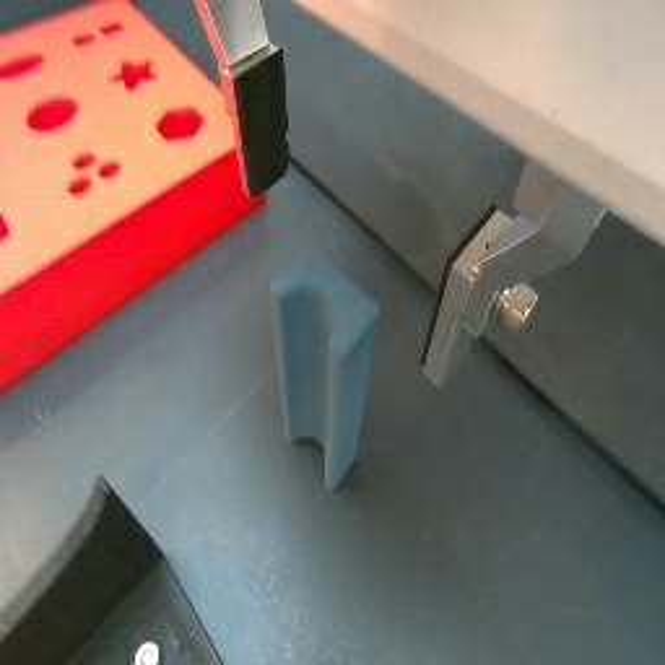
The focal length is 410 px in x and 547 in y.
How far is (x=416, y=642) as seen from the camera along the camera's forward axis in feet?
0.629

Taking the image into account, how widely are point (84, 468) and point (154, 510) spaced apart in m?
0.047

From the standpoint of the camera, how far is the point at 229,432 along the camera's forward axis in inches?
9.40

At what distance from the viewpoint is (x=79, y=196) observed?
255 mm

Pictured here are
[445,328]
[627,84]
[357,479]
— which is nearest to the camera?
[627,84]

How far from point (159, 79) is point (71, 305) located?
0.157 metres

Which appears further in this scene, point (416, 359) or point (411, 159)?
point (411, 159)

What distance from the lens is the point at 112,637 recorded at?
0.602 feet

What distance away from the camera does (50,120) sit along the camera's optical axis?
0.310 metres

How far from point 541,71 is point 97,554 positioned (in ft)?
0.597

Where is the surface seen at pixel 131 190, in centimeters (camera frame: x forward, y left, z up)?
(25.8, 12.4, 6.8)

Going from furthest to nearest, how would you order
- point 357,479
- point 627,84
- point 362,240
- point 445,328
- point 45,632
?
1. point 362,240
2. point 357,479
3. point 45,632
4. point 445,328
5. point 627,84

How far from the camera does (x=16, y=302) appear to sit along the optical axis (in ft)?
0.744

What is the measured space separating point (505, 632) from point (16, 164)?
0.358m

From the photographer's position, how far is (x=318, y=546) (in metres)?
0.211

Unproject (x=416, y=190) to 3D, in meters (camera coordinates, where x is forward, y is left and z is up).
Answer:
(0.289, -0.066, 0.076)

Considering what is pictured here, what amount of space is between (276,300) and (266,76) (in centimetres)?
6.1

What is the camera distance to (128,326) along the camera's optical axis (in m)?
0.272

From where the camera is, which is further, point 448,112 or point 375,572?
point 448,112

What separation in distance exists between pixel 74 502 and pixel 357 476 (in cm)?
15.5

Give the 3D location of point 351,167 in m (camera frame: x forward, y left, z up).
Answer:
(0.317, -0.021, 0.097)

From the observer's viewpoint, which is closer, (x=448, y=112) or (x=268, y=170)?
(x=268, y=170)

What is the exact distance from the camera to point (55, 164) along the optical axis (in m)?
0.269
